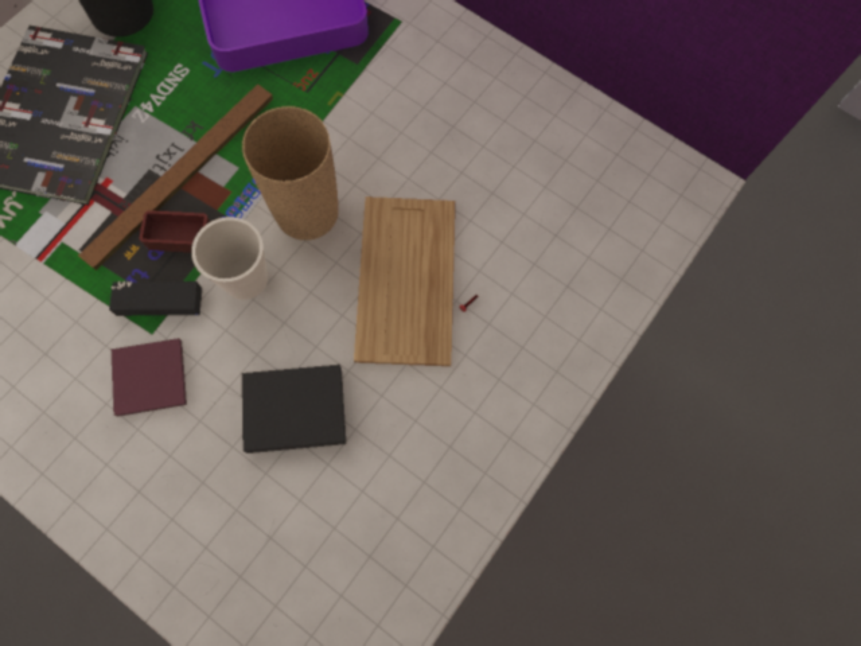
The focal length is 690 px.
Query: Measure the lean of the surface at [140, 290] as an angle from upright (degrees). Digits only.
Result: 90
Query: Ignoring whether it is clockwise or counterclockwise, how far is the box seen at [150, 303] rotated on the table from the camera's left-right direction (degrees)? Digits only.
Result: 1
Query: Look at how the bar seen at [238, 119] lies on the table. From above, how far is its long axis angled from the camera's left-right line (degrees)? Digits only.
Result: 52
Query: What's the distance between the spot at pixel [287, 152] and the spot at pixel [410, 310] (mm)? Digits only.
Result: 223
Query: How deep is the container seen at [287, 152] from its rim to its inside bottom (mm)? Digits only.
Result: 139
